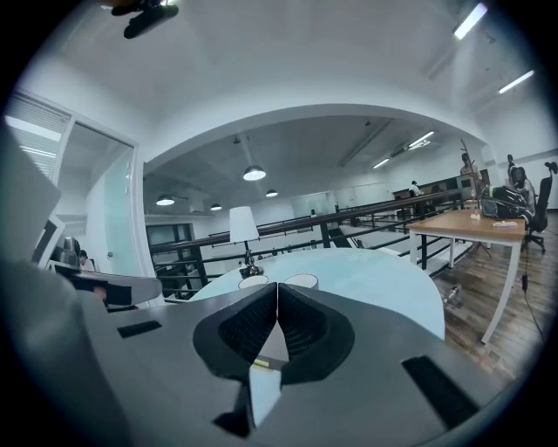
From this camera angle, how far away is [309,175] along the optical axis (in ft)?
17.554

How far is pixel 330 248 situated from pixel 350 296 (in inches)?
22.56

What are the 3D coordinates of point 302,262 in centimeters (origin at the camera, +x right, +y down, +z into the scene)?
(13.6, 24.0, 75.0)

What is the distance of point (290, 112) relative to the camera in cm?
115.1

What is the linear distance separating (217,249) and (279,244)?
311.7 centimetres

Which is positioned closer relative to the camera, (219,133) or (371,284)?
(371,284)

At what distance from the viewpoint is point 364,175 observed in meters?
5.122

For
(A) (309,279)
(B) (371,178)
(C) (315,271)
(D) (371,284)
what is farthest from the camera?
(B) (371,178)

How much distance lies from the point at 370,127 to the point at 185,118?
4.751m

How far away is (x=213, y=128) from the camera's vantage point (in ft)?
3.790

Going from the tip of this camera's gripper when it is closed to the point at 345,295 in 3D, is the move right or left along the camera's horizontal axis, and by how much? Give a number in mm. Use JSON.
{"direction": "right", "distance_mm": 218}

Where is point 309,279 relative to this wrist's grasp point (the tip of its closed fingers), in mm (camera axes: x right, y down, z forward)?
(73, 75, 165)

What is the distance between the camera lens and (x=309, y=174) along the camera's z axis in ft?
17.570

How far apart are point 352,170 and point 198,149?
5.833 m

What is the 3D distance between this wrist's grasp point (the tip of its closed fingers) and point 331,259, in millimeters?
680

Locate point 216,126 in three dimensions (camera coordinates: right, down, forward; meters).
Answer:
(-0.674, -1.017, 1.152)

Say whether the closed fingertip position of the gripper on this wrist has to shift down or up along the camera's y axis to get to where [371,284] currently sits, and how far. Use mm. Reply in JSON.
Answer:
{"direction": "down", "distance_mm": 165}

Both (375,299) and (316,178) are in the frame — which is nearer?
(375,299)

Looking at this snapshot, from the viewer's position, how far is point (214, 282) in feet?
2.118

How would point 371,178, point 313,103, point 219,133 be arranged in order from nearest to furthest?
point 313,103
point 219,133
point 371,178

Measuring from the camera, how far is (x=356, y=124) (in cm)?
302.5

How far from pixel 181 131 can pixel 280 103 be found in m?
1.200

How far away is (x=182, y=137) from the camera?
1185 mm

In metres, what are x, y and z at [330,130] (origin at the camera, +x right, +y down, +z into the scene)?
(1.499, -2.673, 3.299)

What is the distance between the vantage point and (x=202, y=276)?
1245 millimetres

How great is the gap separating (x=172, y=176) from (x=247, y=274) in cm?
492.7

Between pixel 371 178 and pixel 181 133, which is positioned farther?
pixel 371 178
